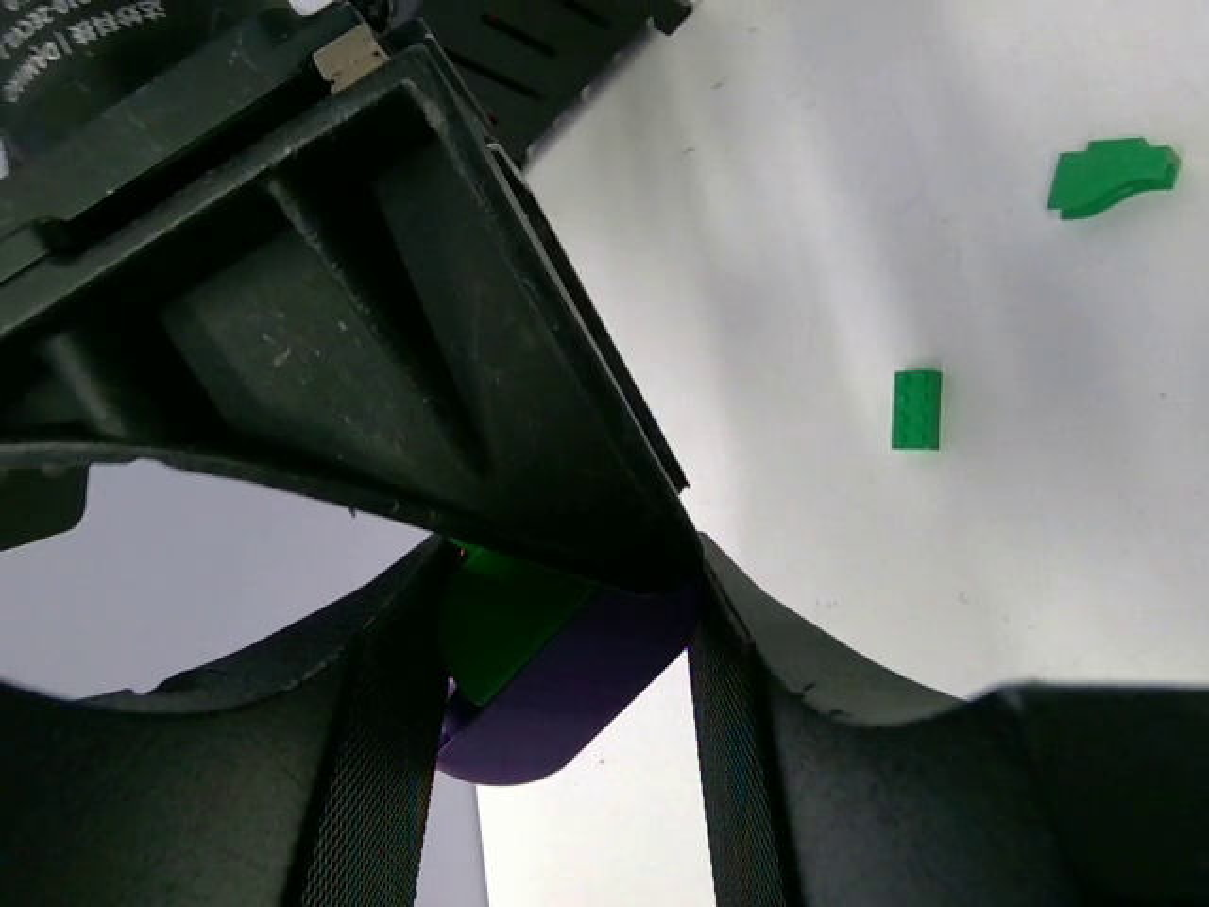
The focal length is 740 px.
What length does the small green brick have (inches)? Return JSON.
Answer: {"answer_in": 1.2}
the small green brick, width
(Unit: inches) Return JSON.
Answer: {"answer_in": 0.7}
